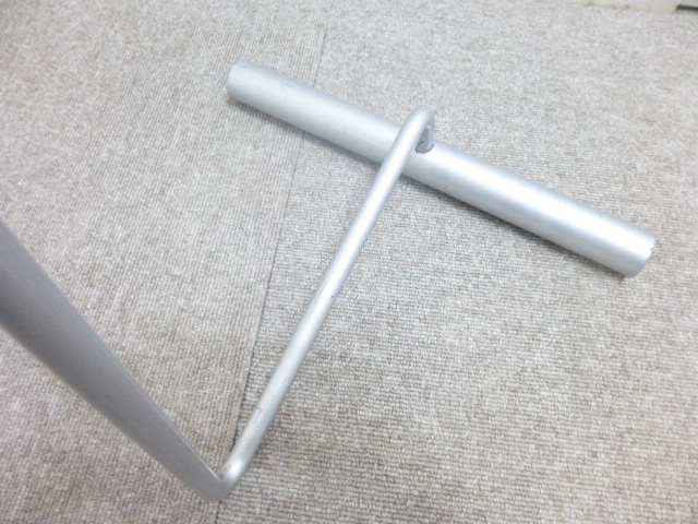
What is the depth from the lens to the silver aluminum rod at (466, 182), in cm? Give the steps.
Opposite edges: (230, 71), (647, 260)
Actual size across the line of sight ≈ 32.9 cm
Apparent size = √((647 - 230)² + (260 - 71)²) = 458 px
Focal length ≈ 500 px
Depth = focal length · actual size / apparent size = 500 · 32.9 / 458 = 35.9 cm
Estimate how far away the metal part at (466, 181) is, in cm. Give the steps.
Opposite edges: (229, 73), (647, 260)
Actual size across the line of sight ≈ 32.9 cm
Apparent size = √((647 - 229)² + (260 - 73)²) = 458 px
Depth = focal length · actual size / apparent size = 500 · 32.9 / 458 = 35.9 cm
